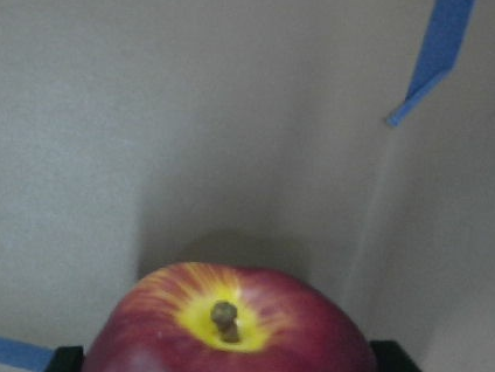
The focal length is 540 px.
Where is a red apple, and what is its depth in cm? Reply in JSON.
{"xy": [216, 356], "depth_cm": 12.1}
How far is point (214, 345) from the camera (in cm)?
12.4
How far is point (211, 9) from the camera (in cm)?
15.0
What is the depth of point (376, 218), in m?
0.157
